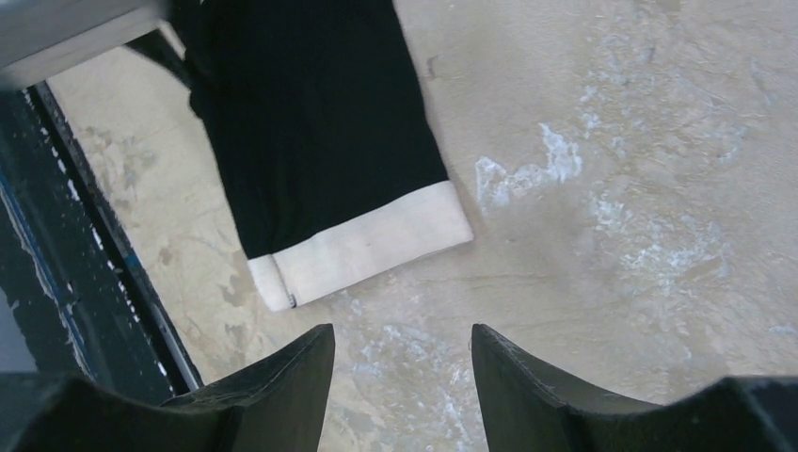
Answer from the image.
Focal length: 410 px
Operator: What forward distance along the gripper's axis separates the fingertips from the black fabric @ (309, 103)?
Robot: 159 millimeters
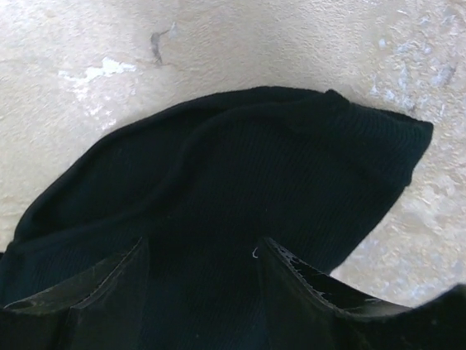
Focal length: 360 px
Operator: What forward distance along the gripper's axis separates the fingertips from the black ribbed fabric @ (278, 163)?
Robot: 22 millimeters
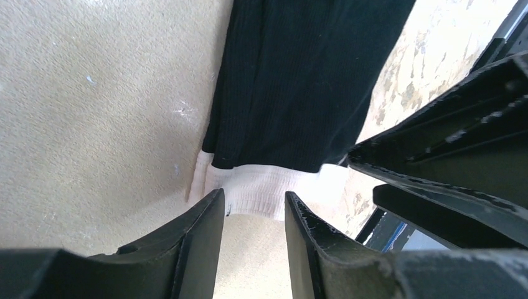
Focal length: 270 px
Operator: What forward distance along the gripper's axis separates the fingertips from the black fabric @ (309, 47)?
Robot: 74 millimeters
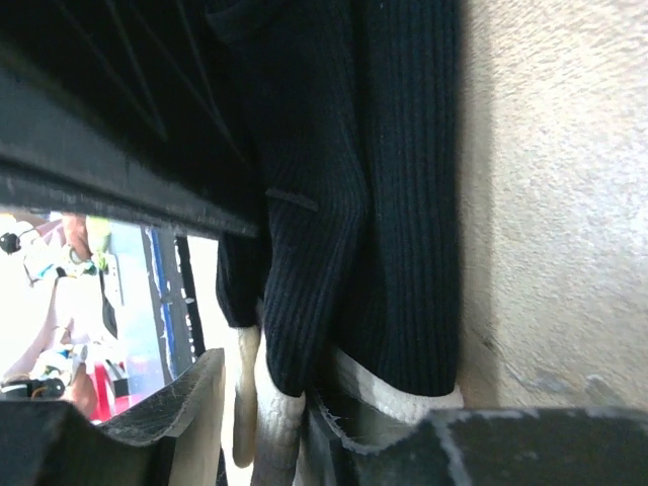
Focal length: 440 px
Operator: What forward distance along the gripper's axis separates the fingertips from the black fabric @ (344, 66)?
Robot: 8 millimeters
